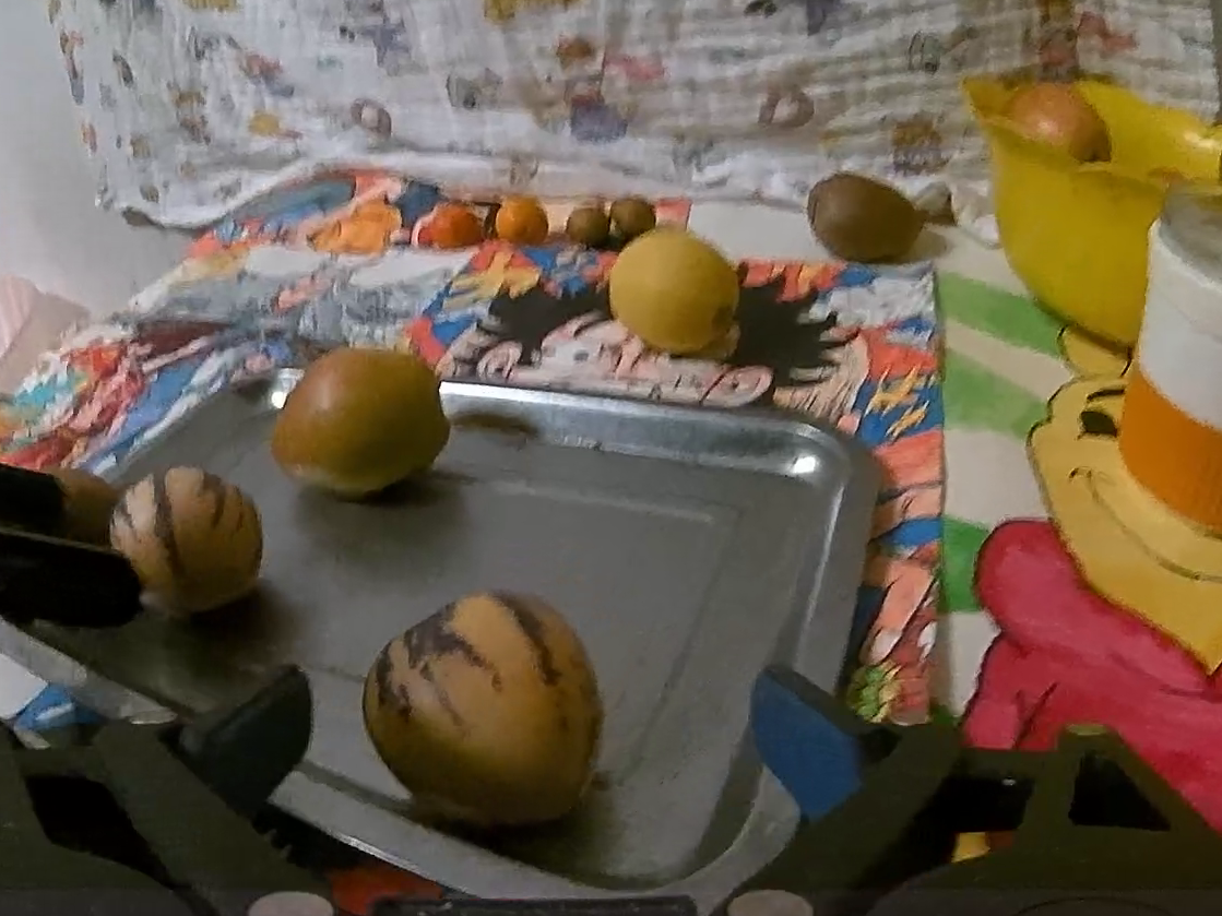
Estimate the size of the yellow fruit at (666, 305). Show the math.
Actual span ≈ 5.2 cm
Opposite edges: (647, 341), (702, 241)
Span in pixels = √((702 - 647)² + (341 - 241)²) = 114 px
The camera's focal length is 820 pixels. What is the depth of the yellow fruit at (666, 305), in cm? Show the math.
Depth = focal length · actual span / span in pixels = 820 · 5.2 / 114 = 37.4 cm
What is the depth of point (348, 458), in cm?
29.2
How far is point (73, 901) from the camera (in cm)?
5.1
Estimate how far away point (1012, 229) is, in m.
0.340
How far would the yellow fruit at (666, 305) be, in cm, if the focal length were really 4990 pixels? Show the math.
Depth = focal length · actual span / span in pixels = 4990 · 5.2 / 114 = 227.6 cm
